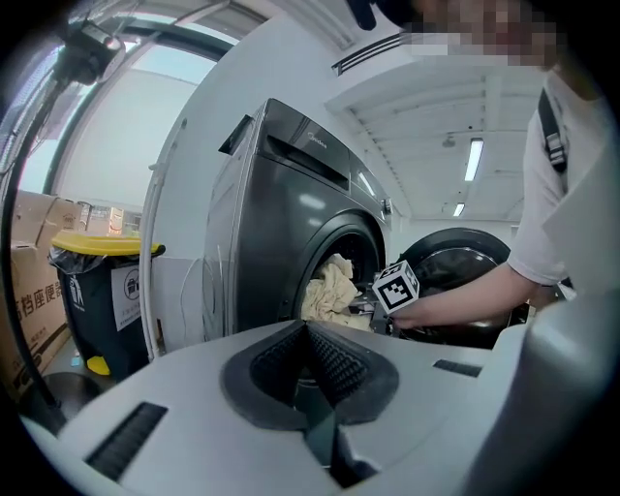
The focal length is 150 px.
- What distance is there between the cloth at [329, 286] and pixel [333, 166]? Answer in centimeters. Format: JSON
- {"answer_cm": 24.9}
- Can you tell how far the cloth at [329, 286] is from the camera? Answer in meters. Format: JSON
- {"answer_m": 0.313}
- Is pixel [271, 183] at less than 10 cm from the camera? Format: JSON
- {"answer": false}
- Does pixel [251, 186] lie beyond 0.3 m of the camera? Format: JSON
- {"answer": false}
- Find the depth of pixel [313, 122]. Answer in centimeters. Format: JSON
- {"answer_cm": 22.8}
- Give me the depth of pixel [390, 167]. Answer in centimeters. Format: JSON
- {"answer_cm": 263.7}
